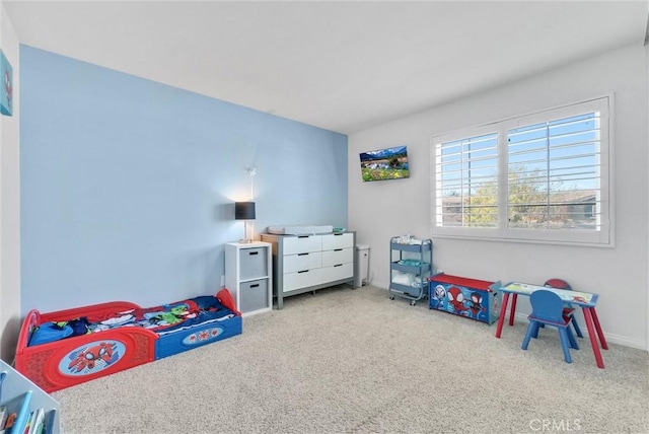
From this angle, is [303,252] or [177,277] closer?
[177,277]

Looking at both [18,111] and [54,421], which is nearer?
[54,421]

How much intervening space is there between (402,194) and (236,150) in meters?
2.33

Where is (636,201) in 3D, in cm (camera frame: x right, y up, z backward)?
(255, 13, -230)

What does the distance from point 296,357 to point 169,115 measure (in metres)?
2.75

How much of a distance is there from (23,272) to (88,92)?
163cm

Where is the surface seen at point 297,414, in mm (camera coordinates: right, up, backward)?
(-153, -1124, -1602)

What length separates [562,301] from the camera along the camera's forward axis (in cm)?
218

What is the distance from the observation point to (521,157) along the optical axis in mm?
2891

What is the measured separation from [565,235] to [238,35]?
334cm

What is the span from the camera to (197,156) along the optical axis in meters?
3.21

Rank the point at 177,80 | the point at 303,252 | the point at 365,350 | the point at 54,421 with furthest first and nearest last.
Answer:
the point at 303,252 > the point at 177,80 > the point at 365,350 > the point at 54,421

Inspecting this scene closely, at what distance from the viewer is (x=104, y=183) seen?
2641 mm

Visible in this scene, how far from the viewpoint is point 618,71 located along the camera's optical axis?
7.82 ft

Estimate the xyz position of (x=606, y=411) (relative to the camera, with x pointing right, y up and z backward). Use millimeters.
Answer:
(1607, -1105, -1599)

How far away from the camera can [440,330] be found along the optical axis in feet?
8.98

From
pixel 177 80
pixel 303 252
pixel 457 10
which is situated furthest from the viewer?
pixel 303 252

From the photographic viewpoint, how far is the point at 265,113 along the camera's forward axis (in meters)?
3.80

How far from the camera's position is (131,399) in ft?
5.71

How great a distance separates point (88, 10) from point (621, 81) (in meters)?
4.13

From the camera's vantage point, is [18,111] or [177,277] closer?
[18,111]

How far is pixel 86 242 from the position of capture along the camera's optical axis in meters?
2.55

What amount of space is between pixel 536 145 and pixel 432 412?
2637mm
